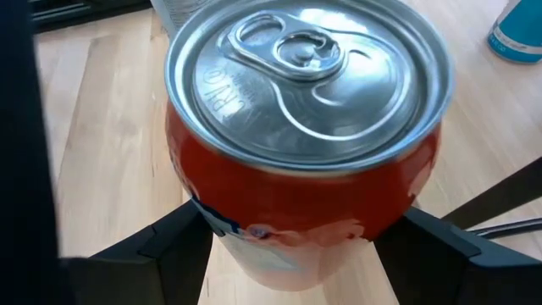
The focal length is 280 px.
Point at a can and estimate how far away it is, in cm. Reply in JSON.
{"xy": [309, 81], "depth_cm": 5.5}
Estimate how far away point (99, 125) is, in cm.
32.0
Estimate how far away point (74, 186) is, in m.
0.284
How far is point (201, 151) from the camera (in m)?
0.052
